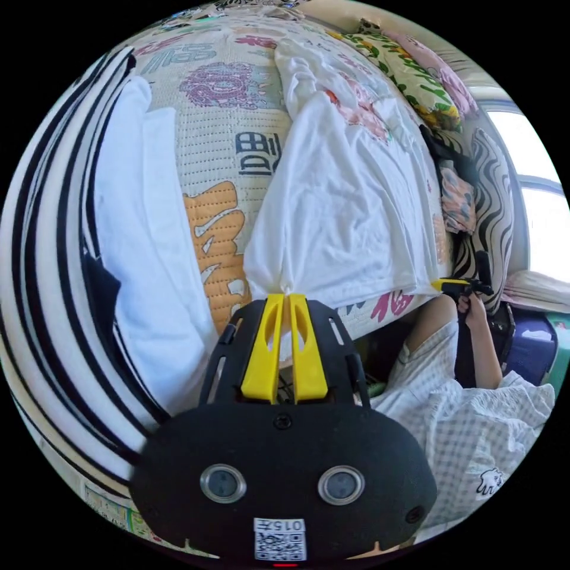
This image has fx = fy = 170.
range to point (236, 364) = 7.1 centimetres.
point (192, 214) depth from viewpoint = 14.1 centimetres.
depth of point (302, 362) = 7.3 centimetres.
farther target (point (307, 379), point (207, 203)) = Point (207, 203).
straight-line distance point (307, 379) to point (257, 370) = 2.3 centimetres.
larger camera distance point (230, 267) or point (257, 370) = Point (230, 267).
